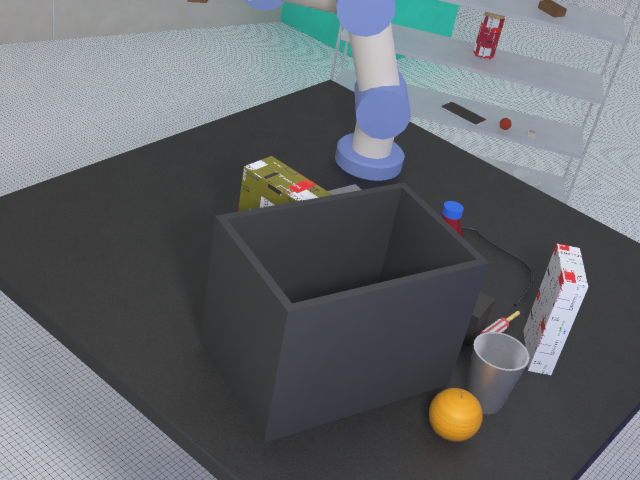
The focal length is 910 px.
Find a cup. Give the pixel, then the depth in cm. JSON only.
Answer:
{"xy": [490, 377], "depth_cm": 122.8}

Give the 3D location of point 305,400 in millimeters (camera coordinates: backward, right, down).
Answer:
(-1160, -18, 204)

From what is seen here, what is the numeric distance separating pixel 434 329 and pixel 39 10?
2662mm

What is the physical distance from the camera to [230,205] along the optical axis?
5.240 feet

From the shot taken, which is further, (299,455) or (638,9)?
(638,9)

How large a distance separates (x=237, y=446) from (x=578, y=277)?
1.726 feet

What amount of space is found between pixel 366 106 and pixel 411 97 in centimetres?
146.3

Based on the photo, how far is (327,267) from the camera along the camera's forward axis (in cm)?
132.7

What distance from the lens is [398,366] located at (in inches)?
48.10

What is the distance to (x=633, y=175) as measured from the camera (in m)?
3.349

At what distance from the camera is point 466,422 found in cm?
118.5

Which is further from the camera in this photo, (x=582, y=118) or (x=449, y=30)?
(x=449, y=30)

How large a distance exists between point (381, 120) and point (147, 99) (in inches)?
67.90

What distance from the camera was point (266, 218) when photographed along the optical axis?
1208 millimetres

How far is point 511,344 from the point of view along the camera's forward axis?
1.273 meters

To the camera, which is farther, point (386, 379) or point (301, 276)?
point (301, 276)

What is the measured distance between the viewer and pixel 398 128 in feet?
5.536

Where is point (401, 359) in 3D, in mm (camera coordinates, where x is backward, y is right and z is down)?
(-1216, 108, 159)
